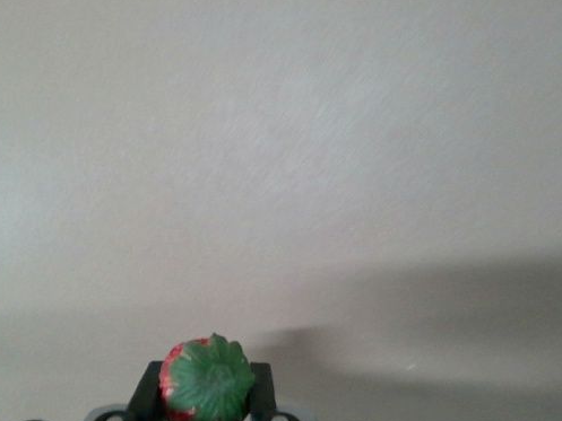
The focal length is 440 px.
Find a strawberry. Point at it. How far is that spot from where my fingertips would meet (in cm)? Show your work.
Where the fingertips would meet: at (211, 388), depth ~ 16.4 cm
Strawberry: at (206, 386), depth ~ 13.1 cm
Forward = object depth - fingertip depth = 13.1 - 16.4 = -3.3 cm
Right of the fingertips ~ 0.1 cm
Down from the fingertips ~ -1.3 cm
Total distance = sqrt(forward**2 + right**2 + down**2) = sqrt((-3.3)**2 + 0.1**2 + (-1.3)**2) = 3.5 cm
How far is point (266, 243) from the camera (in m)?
0.195
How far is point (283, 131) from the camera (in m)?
0.189
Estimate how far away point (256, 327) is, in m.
0.200
